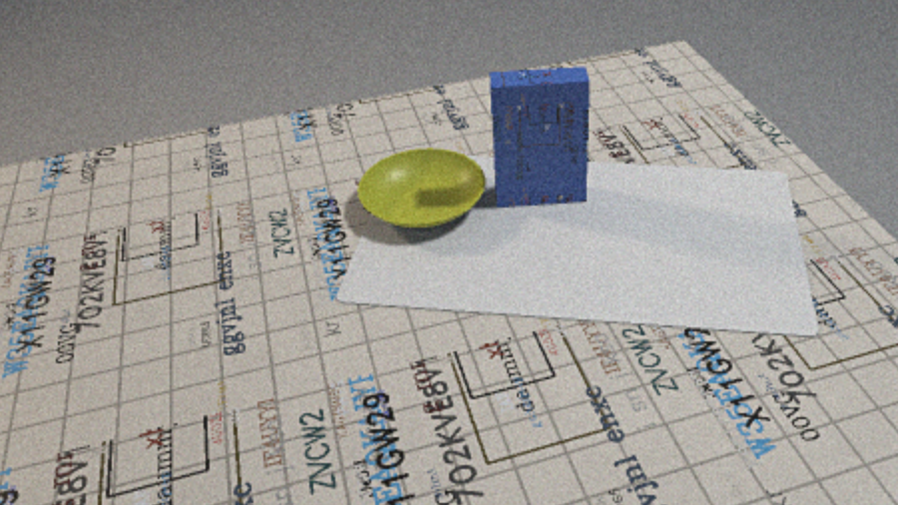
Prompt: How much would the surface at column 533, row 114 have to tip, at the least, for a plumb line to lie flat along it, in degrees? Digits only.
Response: 0

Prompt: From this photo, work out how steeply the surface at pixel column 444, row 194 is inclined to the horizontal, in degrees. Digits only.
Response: 1

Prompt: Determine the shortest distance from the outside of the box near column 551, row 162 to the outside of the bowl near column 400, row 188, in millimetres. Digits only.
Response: 10

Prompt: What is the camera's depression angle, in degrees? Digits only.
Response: 41

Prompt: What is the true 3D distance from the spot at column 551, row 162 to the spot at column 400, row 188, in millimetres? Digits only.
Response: 176

